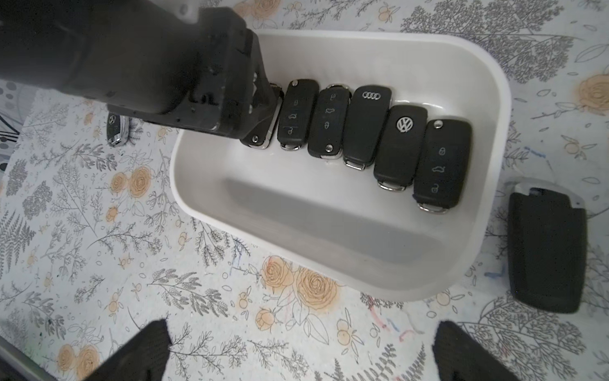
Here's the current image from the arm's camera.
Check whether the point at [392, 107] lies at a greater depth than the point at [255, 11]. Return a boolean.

False

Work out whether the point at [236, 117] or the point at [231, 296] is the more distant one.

point at [231, 296]

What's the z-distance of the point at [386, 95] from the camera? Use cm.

23.3

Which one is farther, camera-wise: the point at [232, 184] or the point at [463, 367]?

point at [232, 184]

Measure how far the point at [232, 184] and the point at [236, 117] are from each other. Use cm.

13.2

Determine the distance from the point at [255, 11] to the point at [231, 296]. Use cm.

31.6

